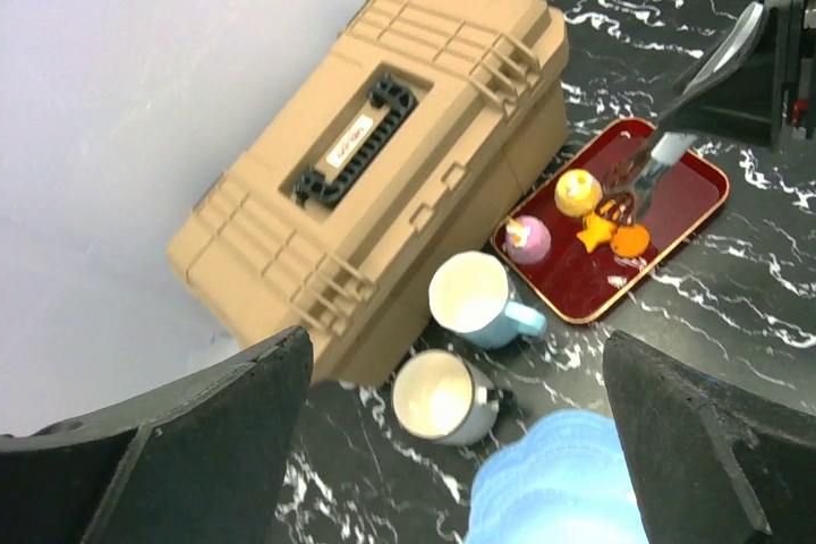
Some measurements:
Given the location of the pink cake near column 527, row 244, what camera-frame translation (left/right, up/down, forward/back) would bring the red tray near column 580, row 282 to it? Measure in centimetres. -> left 6.0, up 4.5, forward 0.9
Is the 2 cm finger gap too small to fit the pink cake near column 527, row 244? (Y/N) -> Y
